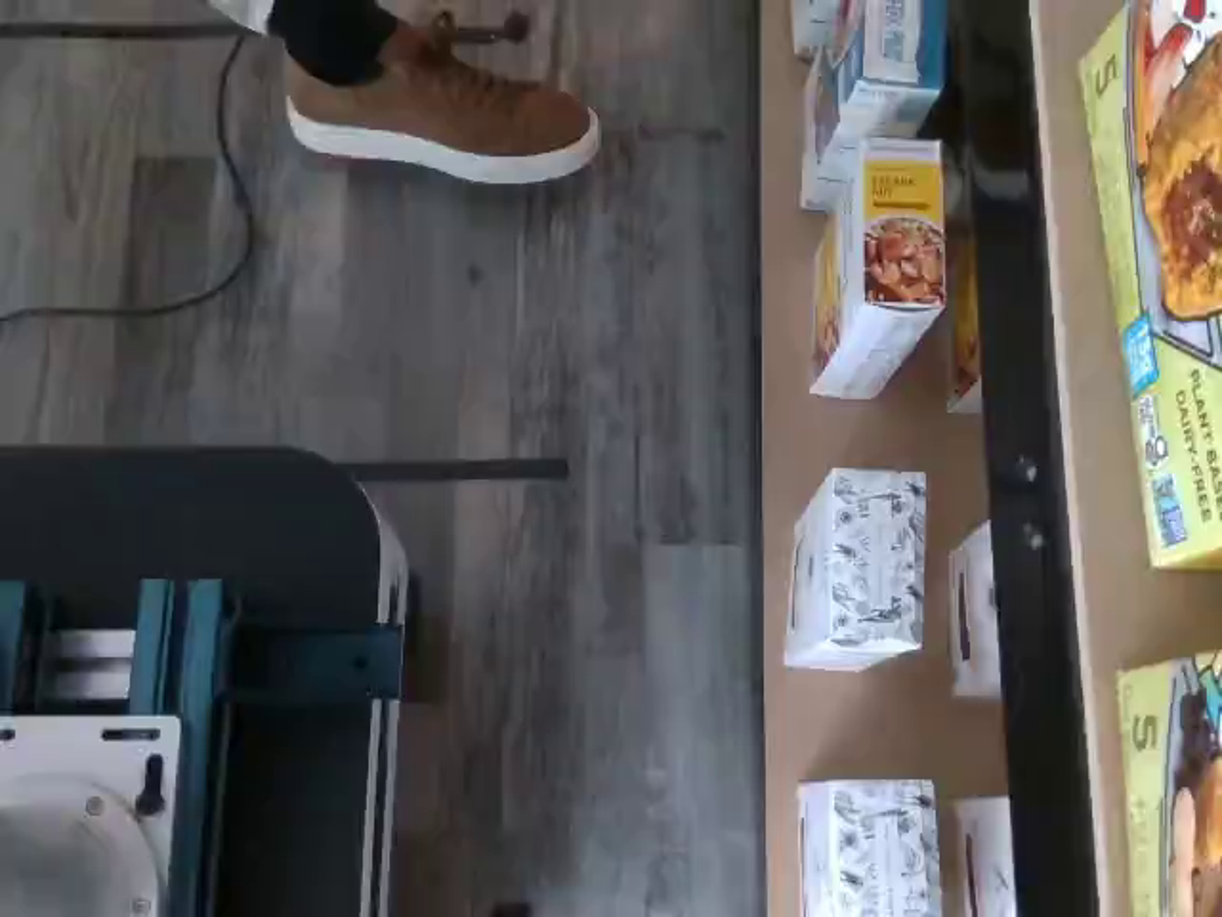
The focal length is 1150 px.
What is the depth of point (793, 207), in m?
1.037
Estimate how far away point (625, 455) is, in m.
1.046
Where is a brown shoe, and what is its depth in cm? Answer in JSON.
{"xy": [449, 119], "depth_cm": 102.9}
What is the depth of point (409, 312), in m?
1.082
